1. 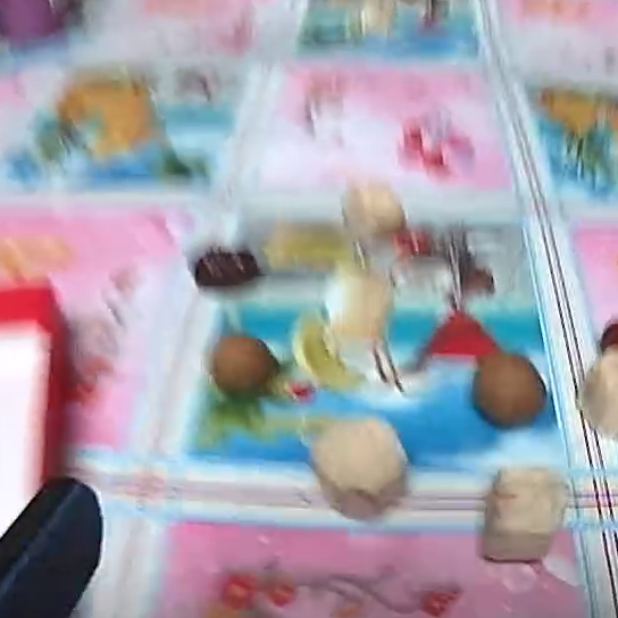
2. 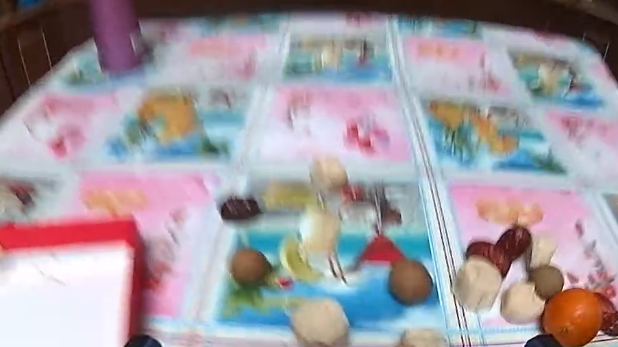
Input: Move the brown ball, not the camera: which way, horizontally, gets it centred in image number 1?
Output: left
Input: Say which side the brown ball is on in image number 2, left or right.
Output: right
